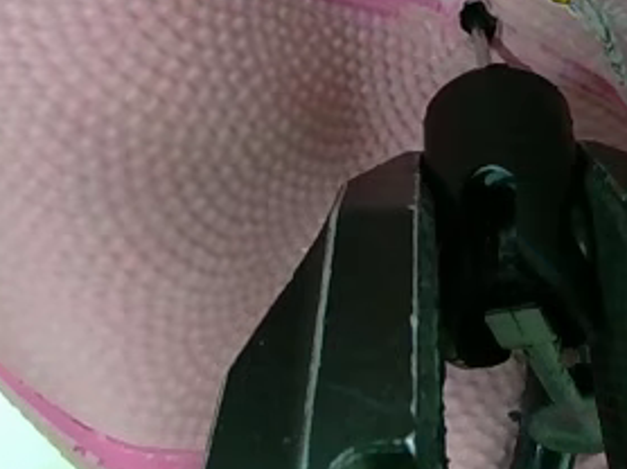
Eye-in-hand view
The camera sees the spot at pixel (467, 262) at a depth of 8.6 centimetres.
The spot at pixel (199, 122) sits 10.0 centimetres from the camera.
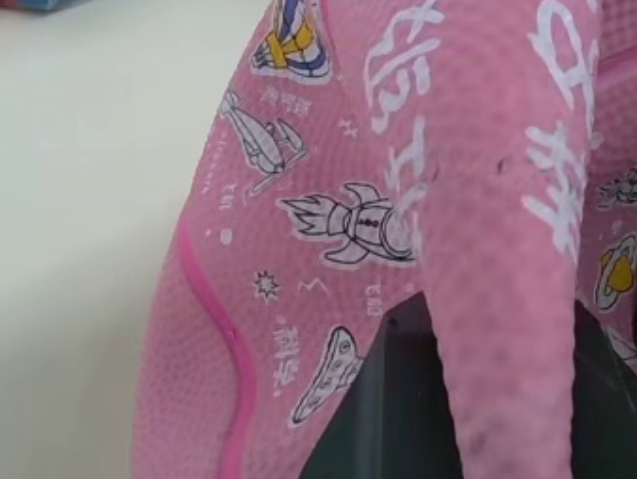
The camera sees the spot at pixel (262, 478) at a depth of 11.5 centimetres.
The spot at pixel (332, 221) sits 12.6 centimetres from the camera.
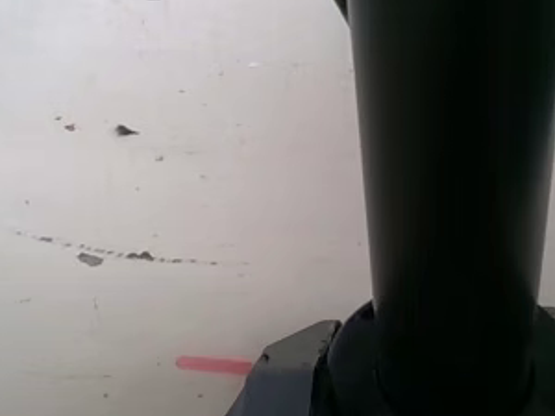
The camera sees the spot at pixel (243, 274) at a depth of 11.9 centimetres.
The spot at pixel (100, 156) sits 13.9 centimetres from the camera.
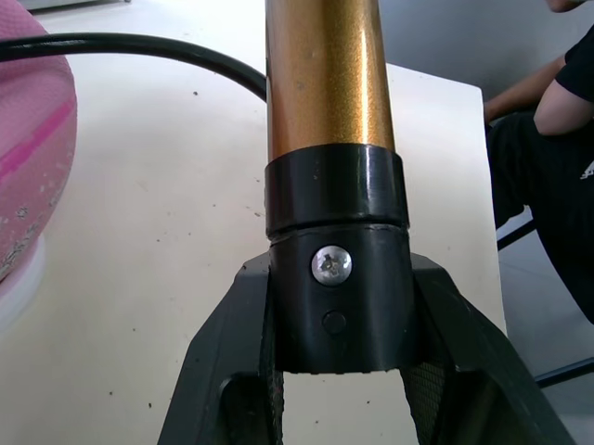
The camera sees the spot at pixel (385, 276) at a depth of 6.9 centimetres.
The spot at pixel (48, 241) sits 17.9 centimetres from the camera.
